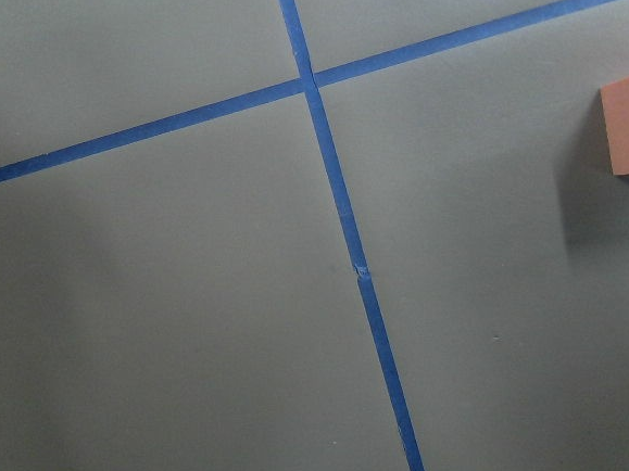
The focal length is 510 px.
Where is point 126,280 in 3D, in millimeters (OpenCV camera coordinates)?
(-132, 32, 357)

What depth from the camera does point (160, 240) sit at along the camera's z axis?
0.35 m

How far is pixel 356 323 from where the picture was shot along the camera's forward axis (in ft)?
1.15

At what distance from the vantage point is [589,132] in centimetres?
33.2

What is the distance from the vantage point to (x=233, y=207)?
1.144ft

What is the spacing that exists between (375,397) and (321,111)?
202 mm

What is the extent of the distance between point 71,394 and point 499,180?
337 mm

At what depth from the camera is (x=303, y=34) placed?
336mm

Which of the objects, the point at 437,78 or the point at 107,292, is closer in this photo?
the point at 437,78

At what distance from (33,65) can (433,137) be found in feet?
0.91

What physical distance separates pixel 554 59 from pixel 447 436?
0.27 m

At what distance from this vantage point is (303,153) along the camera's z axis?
343 millimetres

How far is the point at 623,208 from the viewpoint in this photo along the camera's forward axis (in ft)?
1.10

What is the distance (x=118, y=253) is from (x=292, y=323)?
131 mm

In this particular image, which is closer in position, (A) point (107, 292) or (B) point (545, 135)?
(B) point (545, 135)

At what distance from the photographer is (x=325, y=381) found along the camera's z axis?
0.36 metres

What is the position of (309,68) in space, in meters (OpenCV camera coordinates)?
(-0.004, -0.112, 0.338)

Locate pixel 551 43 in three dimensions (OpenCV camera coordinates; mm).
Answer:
(155, -125, 328)

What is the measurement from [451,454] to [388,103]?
24.8 cm

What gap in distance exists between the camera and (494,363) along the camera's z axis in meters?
0.35
